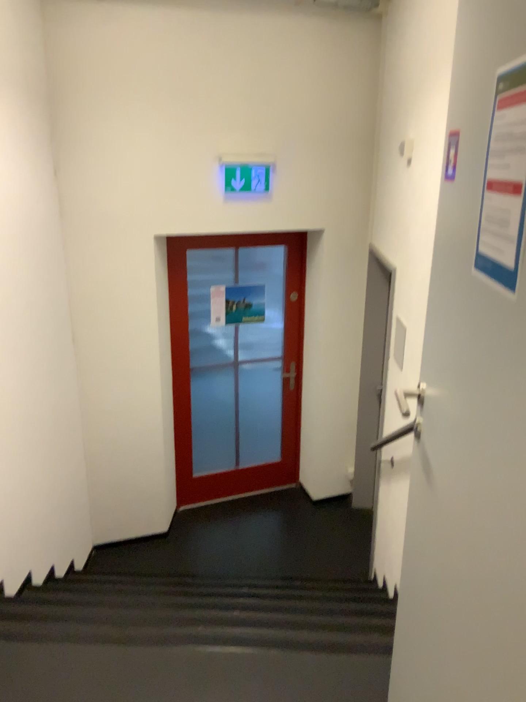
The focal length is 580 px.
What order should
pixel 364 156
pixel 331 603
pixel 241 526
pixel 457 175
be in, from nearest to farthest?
pixel 457 175 → pixel 331 603 → pixel 364 156 → pixel 241 526

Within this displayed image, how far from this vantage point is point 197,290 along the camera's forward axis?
4086 mm

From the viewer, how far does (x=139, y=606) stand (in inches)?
93.0

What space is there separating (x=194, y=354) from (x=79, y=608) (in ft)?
7.13

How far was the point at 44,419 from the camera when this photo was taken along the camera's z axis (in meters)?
3.04

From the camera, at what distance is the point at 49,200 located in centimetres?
309

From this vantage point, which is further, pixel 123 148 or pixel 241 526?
pixel 241 526

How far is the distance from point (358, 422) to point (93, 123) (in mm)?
2683

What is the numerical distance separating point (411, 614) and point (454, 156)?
3.26 ft

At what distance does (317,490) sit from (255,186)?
240 centimetres

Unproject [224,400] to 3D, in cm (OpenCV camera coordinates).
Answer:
(-28, 44, 441)

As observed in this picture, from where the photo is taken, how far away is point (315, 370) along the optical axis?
4332 millimetres

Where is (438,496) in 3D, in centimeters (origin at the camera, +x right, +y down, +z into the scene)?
(34, 29, 110)

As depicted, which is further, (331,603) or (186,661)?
(331,603)

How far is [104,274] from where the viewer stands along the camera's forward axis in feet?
11.3

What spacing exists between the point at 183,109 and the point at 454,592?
10.0 ft

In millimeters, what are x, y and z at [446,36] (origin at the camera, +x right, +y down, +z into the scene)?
(570, -948, 1777)

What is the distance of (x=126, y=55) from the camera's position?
3.14 meters

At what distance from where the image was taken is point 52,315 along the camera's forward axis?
313 centimetres

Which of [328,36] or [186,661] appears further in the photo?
[328,36]

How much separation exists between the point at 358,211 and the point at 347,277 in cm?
46

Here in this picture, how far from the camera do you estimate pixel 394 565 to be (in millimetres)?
2906

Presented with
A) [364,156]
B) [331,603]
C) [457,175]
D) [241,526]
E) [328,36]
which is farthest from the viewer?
[241,526]
